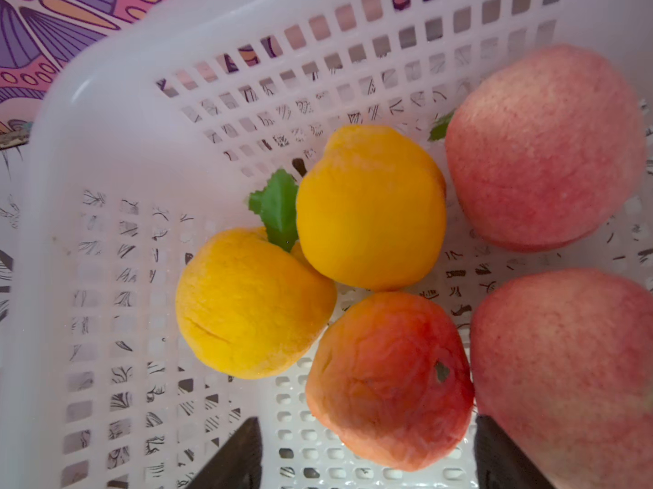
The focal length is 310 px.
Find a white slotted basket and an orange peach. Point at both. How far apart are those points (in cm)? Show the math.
White slotted basket: pixel (166, 130), depth ≈ 15.0 cm
Orange peach: pixel (391, 394), depth ≈ 10.7 cm
Gap in the image plane ≈ 14.8 cm
Depth gap = 15.0 − 10.7 = 4.3 cm
Distance = √(gap in the image plane² + depth gap²) = √(14.8² + 4.3²) = 15.4 cm
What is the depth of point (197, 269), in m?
0.134
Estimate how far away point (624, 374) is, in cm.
8.9
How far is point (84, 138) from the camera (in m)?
0.130
